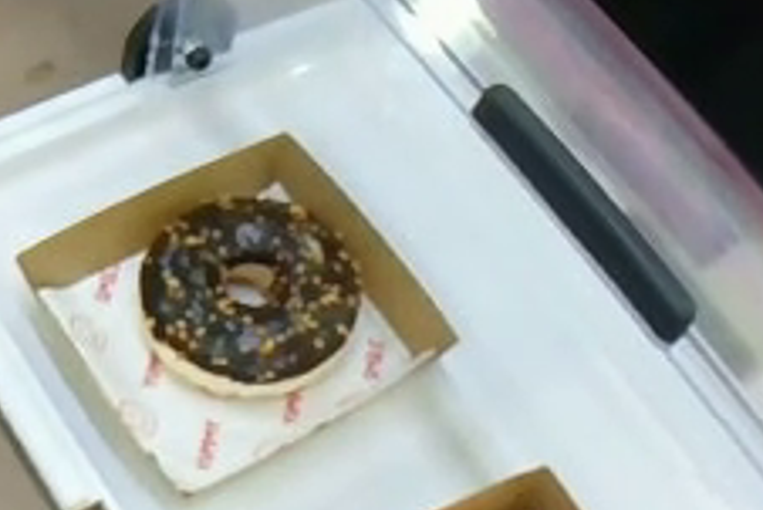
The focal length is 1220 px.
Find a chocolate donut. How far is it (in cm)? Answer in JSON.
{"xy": [248, 282], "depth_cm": 51.0}
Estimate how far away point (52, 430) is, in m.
0.470
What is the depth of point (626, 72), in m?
0.404
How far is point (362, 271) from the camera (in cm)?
53.3
